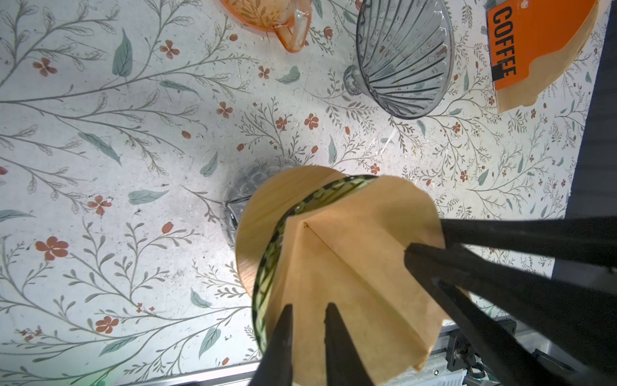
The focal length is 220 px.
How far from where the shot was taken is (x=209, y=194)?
21.9cm

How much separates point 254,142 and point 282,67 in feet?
0.264

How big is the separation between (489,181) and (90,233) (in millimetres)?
549

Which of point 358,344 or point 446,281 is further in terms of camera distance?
point 358,344

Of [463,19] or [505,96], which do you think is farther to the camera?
[505,96]

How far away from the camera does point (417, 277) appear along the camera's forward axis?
0.339ft

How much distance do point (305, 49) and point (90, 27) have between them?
183 mm

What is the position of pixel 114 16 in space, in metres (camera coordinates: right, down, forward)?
(-0.159, -0.135, 0.176)

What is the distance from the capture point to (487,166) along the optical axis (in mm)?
377

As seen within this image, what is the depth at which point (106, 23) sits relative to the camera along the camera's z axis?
0.575 ft

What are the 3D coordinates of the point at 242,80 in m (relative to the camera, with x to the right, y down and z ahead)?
(-0.067, -0.106, 0.217)

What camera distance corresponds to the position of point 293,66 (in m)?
0.234

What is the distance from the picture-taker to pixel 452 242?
10.0 cm

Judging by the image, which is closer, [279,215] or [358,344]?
[358,344]

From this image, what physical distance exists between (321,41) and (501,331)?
0.881ft

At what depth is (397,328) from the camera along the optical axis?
115 mm

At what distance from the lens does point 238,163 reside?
225mm
